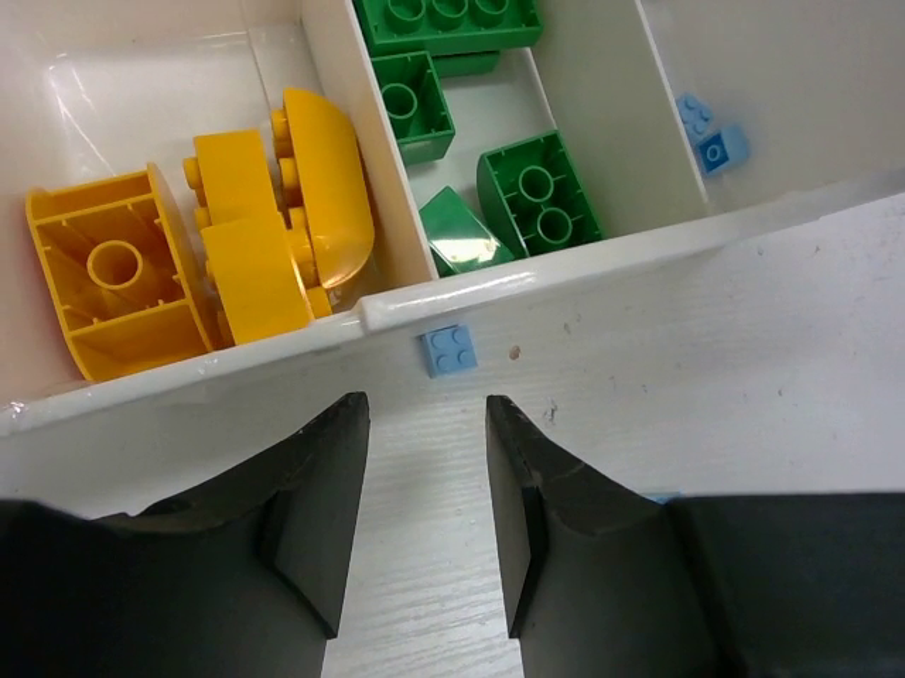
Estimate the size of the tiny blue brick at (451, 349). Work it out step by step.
Real size ≈ 1.8 cm
Edges: (424, 358), (472, 344)
Size in the image = √((472 - 424)² + (358 - 344)²) = 50 px
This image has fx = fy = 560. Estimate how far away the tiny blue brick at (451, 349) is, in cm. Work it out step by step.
Distance from the camera = focal length · real size / size in the image = 560 · 1.8 / 50 = 20.2 cm
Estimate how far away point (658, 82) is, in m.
0.17
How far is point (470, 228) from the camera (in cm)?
17.8
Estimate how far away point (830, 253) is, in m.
0.26
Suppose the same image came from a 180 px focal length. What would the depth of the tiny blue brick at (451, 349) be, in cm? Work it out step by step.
Distance from the camera = focal length · real size / size in the image = 180 · 1.8 / 50 = 6.5 cm
